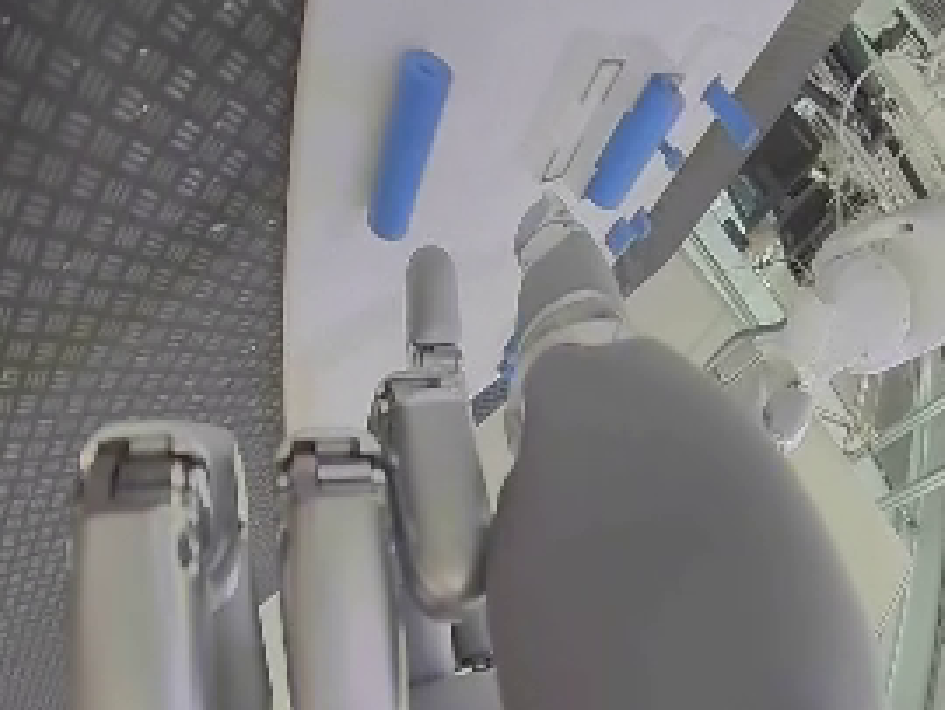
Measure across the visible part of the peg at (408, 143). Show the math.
Real span ≈ 5.1 cm
Opposite edges: (388, 240), (429, 52)
Span in pixels = √((429 − 388)² + (240 − 52)²) = 192 px
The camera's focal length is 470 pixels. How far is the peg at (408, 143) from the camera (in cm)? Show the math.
Distance = focal length × real span / span in pixels = 470 × 5.1 / 192 = 12.5 cm
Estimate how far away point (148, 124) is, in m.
0.079
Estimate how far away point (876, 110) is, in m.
0.630
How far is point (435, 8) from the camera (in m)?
0.115
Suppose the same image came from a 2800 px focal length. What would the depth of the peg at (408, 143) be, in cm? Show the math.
Distance = focal length × real span / span in pixels = 2800 × 5.1 / 192 = 74.4 cm
